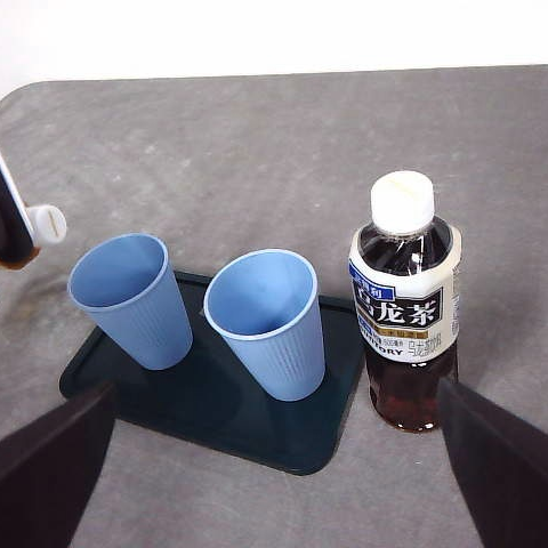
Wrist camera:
After going 9 centimetres forward, am I still short of the bottle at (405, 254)? (yes/no)

Yes.

Which way and how far, horizontally and vertically, to line the fingers up with the dark tray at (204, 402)? No need to be exact. Don't use digits.

Left: six centimetres, then down: nineteen centimetres.

How much left-right adjustment before the fingers are lined up with the bottle? No need to be exact. Don't use digits.

Right: seven centimetres.

Along the approach direction, how far must the gripper still advance to reach the dark tray? No need to be exact. Don't use digits.

Twenty-six centimetres.

